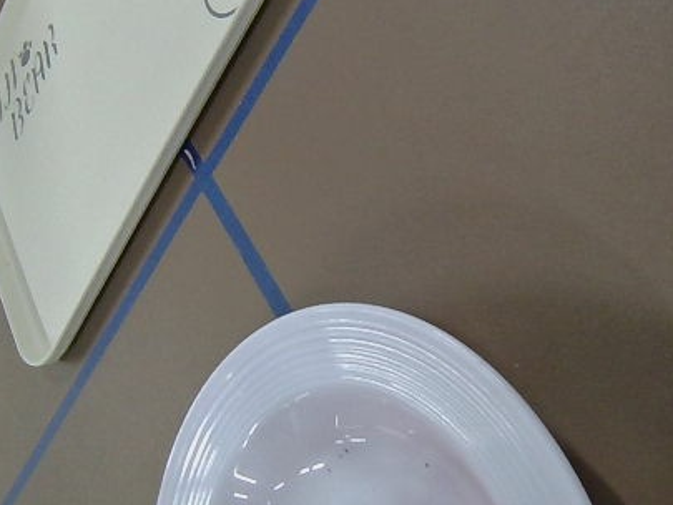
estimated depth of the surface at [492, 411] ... 224 mm
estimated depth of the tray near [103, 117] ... 481 mm
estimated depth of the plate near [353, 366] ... 268 mm
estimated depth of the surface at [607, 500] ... 231 mm
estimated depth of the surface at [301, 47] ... 358 mm
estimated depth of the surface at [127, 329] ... 439 mm
